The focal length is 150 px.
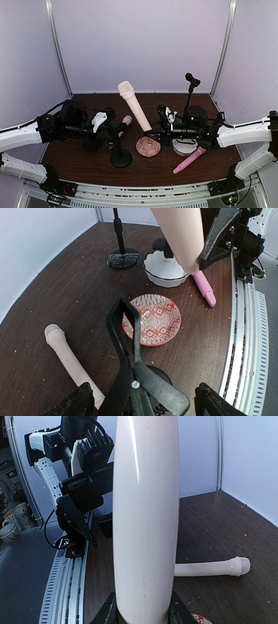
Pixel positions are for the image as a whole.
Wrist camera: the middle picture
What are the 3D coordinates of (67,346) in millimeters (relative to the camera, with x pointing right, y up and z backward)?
(-168, -67, -293)

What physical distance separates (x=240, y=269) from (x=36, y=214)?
2.658 feet

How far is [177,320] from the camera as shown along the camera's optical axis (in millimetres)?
291

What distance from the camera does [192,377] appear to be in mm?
270

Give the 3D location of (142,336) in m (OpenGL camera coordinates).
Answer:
(0.000, -0.043, -0.312)

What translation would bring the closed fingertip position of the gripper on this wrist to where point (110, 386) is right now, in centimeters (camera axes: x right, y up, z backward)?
(-6.6, -9.0, -17.7)

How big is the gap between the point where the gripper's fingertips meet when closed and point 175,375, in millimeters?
206

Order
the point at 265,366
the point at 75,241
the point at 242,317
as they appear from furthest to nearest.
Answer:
1. the point at 75,241
2. the point at 242,317
3. the point at 265,366

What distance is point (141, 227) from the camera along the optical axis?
610 mm

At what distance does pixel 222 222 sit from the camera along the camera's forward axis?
10.6cm

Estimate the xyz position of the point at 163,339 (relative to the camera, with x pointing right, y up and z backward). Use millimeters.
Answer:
(42, -47, -296)

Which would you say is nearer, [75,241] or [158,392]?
[158,392]

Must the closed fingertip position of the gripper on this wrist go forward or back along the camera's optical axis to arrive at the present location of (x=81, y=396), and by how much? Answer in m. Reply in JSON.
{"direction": "back", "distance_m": 0.019}

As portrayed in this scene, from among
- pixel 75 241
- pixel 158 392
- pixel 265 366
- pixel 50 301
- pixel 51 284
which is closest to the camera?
pixel 158 392

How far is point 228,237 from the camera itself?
0.418ft

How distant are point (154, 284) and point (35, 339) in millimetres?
376

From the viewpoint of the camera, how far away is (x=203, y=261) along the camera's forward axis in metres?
0.114

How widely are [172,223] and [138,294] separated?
1.006ft

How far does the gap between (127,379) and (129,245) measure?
0.547m

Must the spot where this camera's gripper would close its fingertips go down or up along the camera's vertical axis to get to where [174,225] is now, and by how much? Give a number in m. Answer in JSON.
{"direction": "up", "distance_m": 0.115}

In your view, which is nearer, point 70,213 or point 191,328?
point 191,328

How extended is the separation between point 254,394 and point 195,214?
14.15 inches

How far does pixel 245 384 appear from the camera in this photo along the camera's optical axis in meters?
0.245

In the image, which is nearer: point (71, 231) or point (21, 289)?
point (21, 289)

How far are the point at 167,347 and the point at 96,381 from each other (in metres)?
0.170

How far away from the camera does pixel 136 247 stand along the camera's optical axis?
1.683 feet

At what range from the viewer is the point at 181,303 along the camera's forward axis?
366mm
